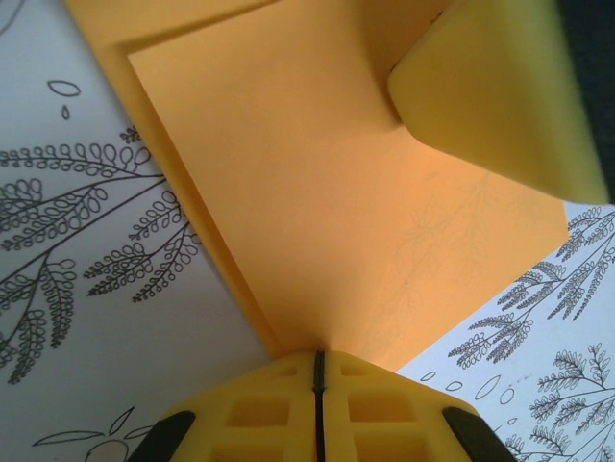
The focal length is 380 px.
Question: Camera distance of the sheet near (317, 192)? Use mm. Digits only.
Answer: 82

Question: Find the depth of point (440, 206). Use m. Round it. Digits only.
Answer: 0.10

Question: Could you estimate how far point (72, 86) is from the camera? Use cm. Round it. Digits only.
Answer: 6

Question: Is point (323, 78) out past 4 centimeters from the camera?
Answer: Yes

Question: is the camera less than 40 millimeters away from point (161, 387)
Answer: No

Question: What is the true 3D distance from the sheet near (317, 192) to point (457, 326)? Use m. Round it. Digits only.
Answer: 0.06

